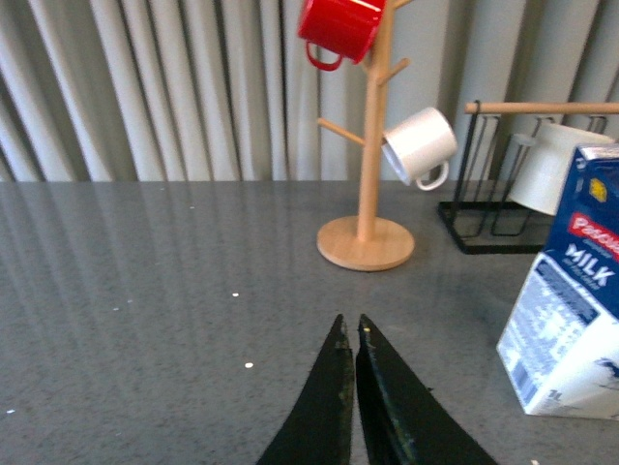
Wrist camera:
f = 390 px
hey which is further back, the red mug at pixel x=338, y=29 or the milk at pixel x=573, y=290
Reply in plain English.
I'd go with the red mug.

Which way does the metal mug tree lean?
It's made of wood, and it stands upright.

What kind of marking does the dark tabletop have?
The dark tabletop is dotted with small, pale specks.

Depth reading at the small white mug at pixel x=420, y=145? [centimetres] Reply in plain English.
Depth: 42.7 centimetres.

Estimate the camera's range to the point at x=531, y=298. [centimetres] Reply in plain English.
Looks like 30.7 centimetres.

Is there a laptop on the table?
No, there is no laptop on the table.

